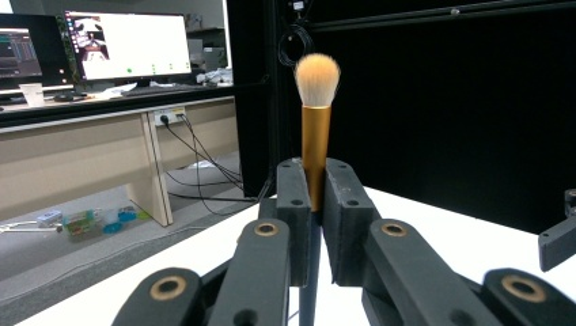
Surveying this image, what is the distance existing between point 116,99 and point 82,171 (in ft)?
1.93

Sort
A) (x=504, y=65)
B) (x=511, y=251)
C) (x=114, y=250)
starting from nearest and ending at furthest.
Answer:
(x=511, y=251)
(x=504, y=65)
(x=114, y=250)

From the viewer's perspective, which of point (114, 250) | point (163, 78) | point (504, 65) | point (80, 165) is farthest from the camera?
point (163, 78)

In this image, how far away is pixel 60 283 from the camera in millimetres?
1325

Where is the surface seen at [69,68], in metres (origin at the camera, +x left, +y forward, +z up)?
(1.136, 1.523, 0.495)

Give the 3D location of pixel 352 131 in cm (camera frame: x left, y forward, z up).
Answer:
(-27.2, 124.5, 13.7)

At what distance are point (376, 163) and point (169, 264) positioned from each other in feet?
3.19

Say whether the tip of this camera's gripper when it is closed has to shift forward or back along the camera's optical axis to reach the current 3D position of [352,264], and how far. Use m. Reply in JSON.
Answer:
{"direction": "back", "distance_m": 0.033}

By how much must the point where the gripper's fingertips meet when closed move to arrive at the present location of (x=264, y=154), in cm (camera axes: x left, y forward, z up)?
(13.2, 140.4, 5.6)

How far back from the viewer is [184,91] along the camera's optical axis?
1119 mm

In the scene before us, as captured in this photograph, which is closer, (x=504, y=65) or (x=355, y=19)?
(x=504, y=65)

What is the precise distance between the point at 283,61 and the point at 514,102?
0.85 m

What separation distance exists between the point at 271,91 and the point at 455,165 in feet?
2.70

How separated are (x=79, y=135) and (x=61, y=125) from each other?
7.3 cm

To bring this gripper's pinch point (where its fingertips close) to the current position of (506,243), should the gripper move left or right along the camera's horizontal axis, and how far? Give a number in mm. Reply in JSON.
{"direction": "right", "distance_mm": 290}

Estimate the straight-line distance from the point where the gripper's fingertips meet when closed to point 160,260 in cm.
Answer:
39.8

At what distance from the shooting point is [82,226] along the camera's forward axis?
1651 millimetres

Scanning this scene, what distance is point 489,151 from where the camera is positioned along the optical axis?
937mm

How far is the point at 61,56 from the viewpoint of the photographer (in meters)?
1.49

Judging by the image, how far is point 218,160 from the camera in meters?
1.98

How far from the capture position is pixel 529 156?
0.87 metres

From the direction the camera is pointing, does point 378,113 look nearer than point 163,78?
Yes

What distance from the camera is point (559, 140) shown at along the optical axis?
2.686 feet

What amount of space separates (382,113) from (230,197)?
1217 mm

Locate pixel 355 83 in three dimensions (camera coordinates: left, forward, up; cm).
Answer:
(-26.8, 117.6, 32.0)

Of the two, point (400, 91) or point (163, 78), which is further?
point (163, 78)

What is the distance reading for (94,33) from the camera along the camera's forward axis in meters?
1.50
